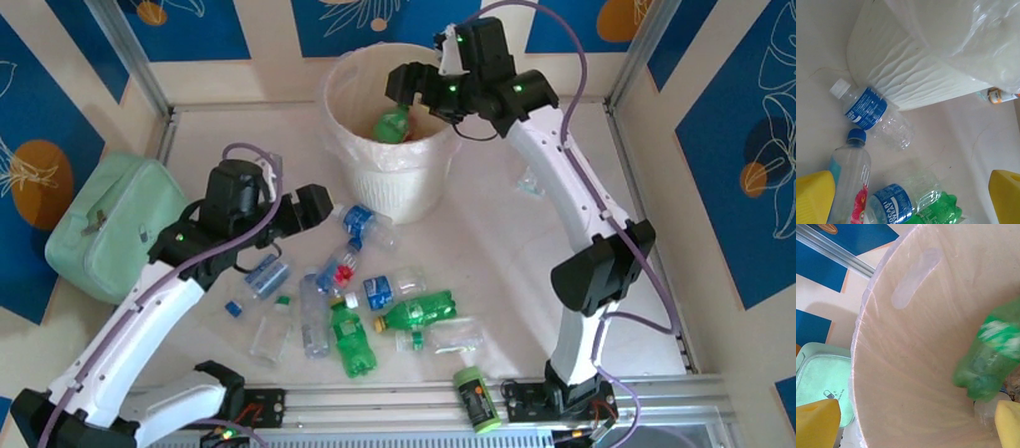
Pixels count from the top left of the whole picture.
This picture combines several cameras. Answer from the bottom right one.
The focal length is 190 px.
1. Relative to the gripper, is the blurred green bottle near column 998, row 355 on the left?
No.
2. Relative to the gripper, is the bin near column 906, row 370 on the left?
Yes.
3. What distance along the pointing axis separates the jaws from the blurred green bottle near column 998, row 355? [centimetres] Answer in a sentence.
The along-axis distance from the fingertips to the blurred green bottle near column 998, row 355 works out to 12.3 centimetres.
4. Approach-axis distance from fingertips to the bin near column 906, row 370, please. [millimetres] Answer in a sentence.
The axial distance from the jaws to the bin near column 906, row 370 is 149 millimetres.
